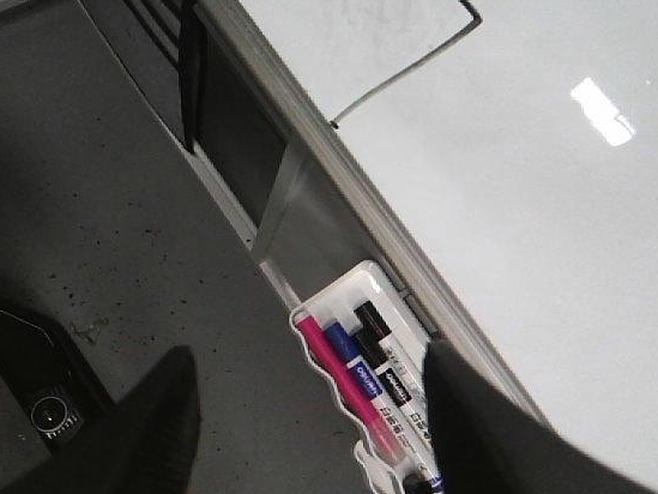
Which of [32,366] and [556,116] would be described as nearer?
[556,116]

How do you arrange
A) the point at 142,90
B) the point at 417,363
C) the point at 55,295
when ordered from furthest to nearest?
the point at 55,295
the point at 142,90
the point at 417,363

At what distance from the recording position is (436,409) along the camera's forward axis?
11.1 centimetres

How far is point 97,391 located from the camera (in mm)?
992

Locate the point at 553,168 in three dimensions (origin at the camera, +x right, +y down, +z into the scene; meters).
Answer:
(0.106, -0.037, 0.279)

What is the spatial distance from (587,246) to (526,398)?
0.09m

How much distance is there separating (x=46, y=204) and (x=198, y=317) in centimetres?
36.0

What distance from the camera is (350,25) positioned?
31.2 cm

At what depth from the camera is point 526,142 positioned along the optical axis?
0.28 metres

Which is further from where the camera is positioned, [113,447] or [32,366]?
[32,366]

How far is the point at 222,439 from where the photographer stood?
1.05 m

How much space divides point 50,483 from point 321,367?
15.49 inches

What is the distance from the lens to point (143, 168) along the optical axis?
116.7 centimetres

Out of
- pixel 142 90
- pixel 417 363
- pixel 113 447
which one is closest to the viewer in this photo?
pixel 113 447

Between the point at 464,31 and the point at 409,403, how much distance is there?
28.0 centimetres

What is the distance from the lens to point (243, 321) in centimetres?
112.3

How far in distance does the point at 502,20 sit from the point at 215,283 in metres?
0.93

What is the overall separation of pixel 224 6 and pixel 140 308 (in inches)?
32.92

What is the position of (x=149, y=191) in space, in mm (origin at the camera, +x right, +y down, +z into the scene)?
(-357, -111, 1157)

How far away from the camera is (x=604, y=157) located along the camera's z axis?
268mm

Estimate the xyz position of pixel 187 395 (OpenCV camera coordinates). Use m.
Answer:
(-0.024, 0.025, 0.101)

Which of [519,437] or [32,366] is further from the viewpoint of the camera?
[32,366]

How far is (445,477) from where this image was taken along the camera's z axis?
0.354 feet
